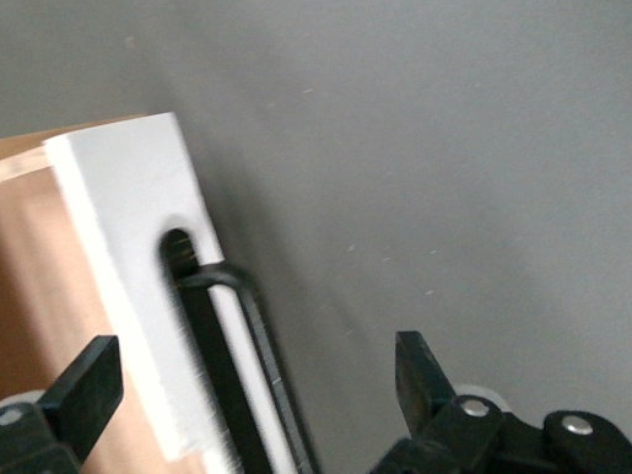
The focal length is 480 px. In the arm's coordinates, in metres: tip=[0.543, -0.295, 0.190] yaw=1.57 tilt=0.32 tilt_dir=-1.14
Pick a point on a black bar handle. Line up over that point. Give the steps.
Black bar handle: pixel (274, 371)
Going straight down, the gripper lands at: (354, 210)
Gap right in the picture ≈ -0.010 m
Gap up in the picture ≈ -0.033 m
Picture right, in the arm's axes = (cos(yaw), sin(yaw)) = (cos(1.57), sin(1.57)) = (0.001, 1.000)
Picture up, in the arm's axes = (-sin(yaw), cos(yaw)) = (-1.000, 0.001)
Move = gap right · picture right + gap up · picture up = -0.010 · (0.001, 1.000) + (-0.033) · (-1.000, 0.001) = (0.033, -0.010) m
New position = tip + move = (0.543, -0.295) + (0.033, -0.010) = (0.576, -0.305) m
Distance to move = √(0.033² + (-0.010)²) = 0.034 m
Lined up to begin with (within 0.02 m)? 0.034 ≥ 0.02, so no
